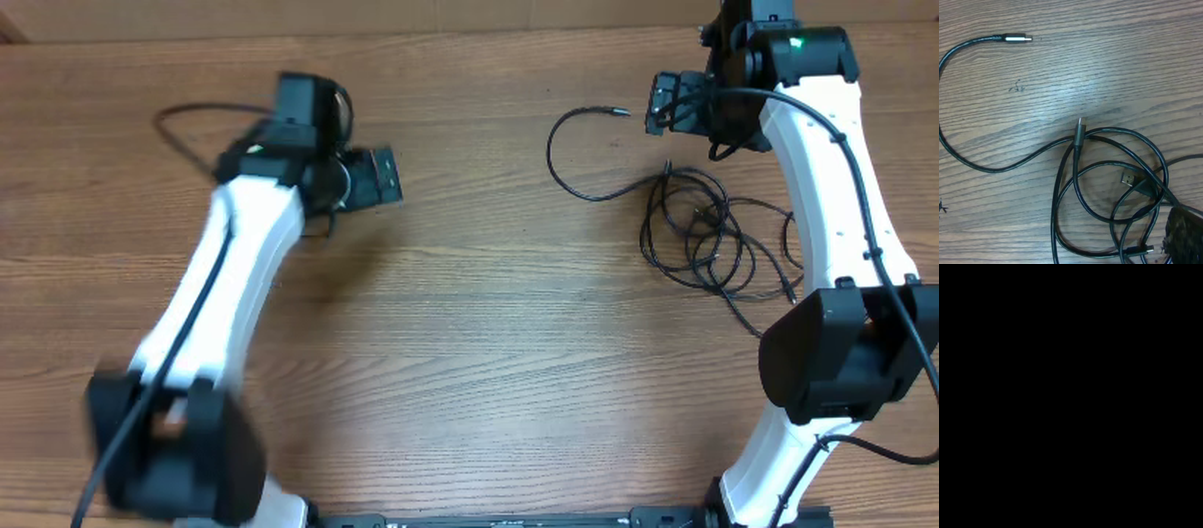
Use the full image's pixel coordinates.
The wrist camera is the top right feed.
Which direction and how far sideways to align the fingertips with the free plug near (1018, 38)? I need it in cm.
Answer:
My estimate is 3.9 centimeters to the left.
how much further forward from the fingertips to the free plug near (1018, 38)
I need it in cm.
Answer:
21.1 centimeters from the fingertips.
